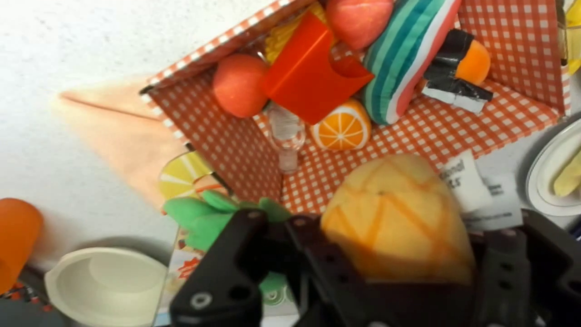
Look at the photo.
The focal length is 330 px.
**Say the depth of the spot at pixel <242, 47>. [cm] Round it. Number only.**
28

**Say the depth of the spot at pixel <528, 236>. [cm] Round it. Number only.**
11

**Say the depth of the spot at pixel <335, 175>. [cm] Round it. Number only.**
32

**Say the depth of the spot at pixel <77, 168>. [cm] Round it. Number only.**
35

